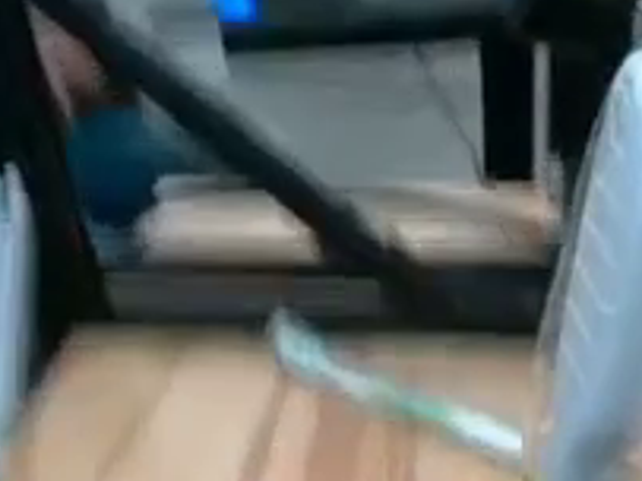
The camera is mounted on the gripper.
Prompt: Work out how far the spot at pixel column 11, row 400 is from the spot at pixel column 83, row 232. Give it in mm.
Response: approx. 106 mm

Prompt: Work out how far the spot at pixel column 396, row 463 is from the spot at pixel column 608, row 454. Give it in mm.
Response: approx. 444 mm

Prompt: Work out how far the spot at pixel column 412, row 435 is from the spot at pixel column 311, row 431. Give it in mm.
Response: approx. 54 mm

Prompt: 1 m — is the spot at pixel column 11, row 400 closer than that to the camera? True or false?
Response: true

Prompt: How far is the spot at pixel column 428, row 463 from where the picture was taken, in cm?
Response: approx. 51.2 cm

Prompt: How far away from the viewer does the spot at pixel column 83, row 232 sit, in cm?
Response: approx. 62.2 cm

